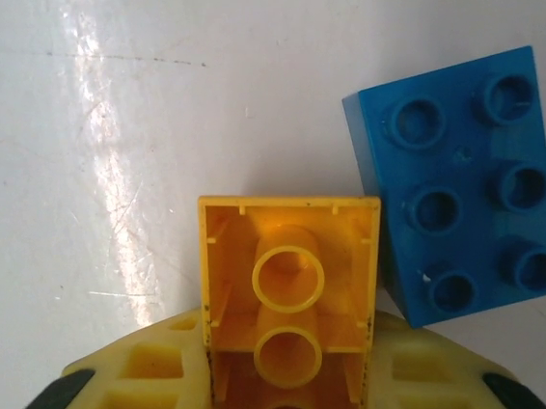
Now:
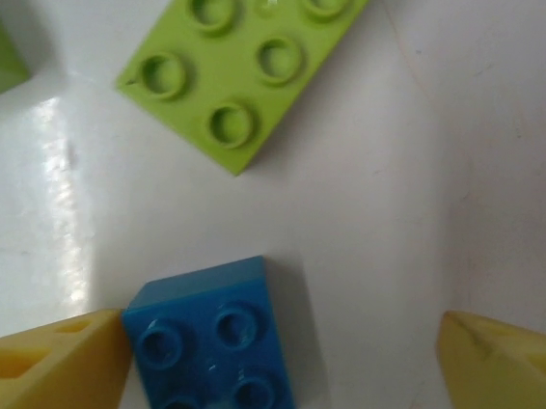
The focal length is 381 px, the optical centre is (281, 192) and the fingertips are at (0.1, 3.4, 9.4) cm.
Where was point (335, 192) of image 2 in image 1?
out of view
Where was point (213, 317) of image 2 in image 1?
[487, 81]
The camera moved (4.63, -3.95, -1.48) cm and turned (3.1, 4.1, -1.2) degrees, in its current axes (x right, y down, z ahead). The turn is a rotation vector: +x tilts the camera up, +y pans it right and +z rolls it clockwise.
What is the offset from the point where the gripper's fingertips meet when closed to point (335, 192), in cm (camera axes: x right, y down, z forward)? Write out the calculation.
Same point in image 1: out of view, so can't triangulate
Estimated depth ~ 10.0 cm
Right of the camera = (x - centre x) * depth / focal length = (335 - 281) * 10.0 / 381 = 1.4 cm
Down from the camera = (y - centre y) * depth / focal length = (192 - 192) * 10.0 / 381 = 0.0 cm
From the fingertips = (right, down, depth) - fingertips = (1.4, 0.0, 10.0) - (0.1, 3.4, 9.4) = (1.3, -3.4, 0.6) cm
If I closed now, would that point be between the fingertips? no
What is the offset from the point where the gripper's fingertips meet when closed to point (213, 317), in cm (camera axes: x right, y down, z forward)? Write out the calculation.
Same point in image 1: (487, 81)
Lens distortion: small
Without the rotation = (487, 81) rotated by (-3.1, -4.1, 1.2) degrees = (452, 110)
Parallax in x = 452 - 213 = 239 px
Pixels from centre = 452 - 281 = 171 px
Depth = (focal length * move right - pixels from centre * move ahead) / parallax = (381 * 4.63 - 171 * (-1.48)) / 239 = (1764.03 - (-253.08)) / 239 = 2017.11 / 239 = 8.4 cm
Right of the camera = (x - centre x) * depth / focal length = (213 - 281) * 8.4 / 381 = -1.5 cm
Down from the camera = (y - centre y) * depth / focal length = (317 - 192) * 8.4 / 381 = 2.8 cm
From the fingertips = (right, down, depth) - fingertips = (-1.5, 2.8, 8.4) - (0.1, 3.4, 9.4) = (-1.6, -0.6, -1.0) cm
If I closed now, would that point be between the fingertips? yes
